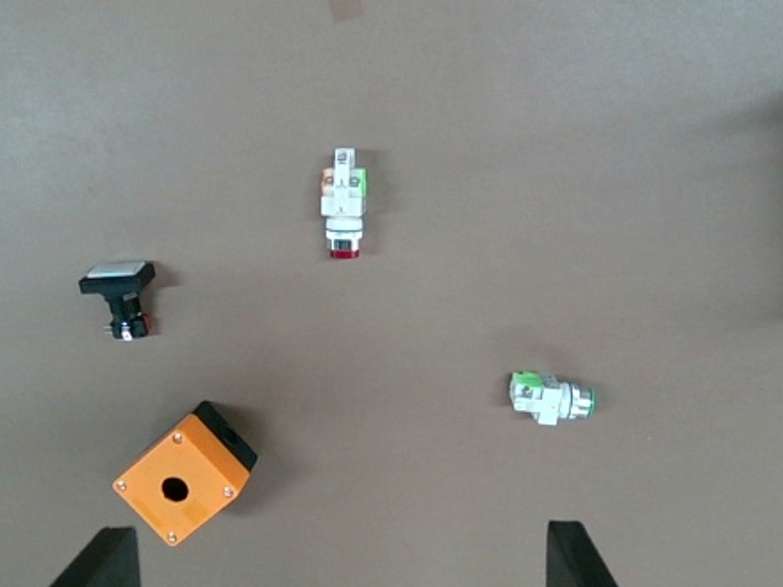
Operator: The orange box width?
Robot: 96 millimetres
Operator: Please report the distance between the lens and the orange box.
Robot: 540 millimetres
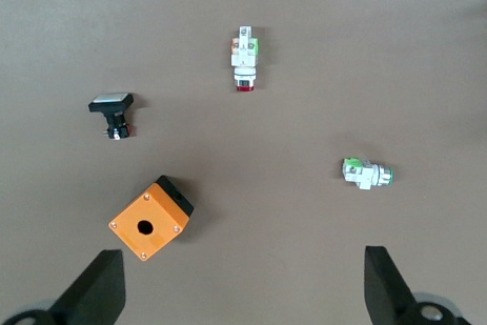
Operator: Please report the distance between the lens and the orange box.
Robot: 540 millimetres
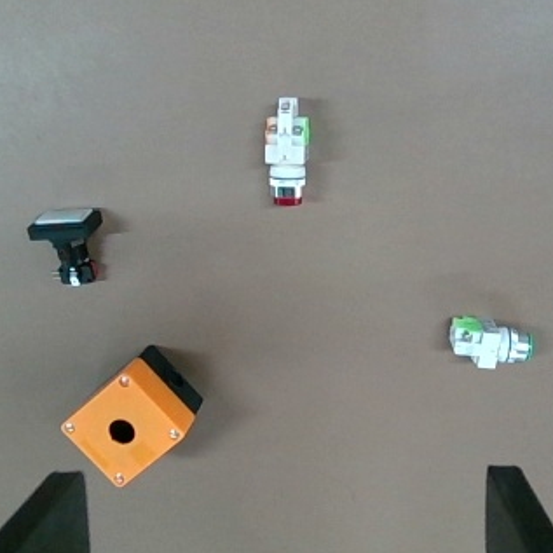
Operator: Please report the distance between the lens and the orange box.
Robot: 537 millimetres
